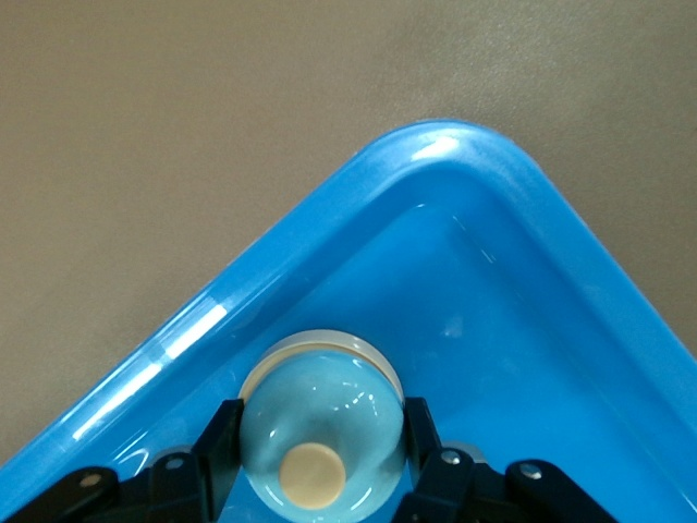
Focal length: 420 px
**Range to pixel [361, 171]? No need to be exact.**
about 13 centimetres

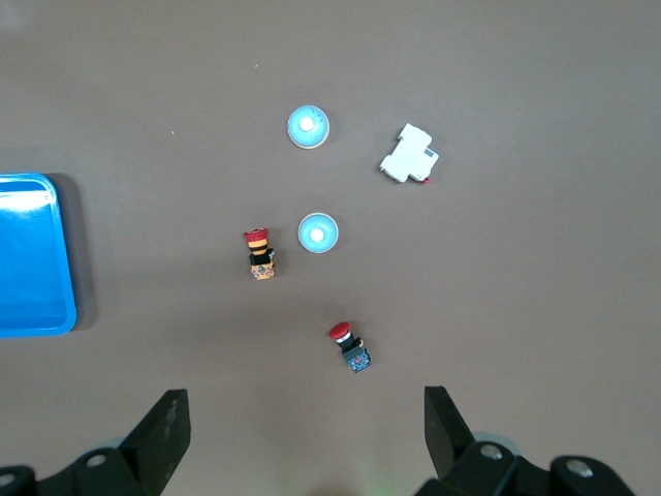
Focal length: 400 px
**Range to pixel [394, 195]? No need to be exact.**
about 63 centimetres

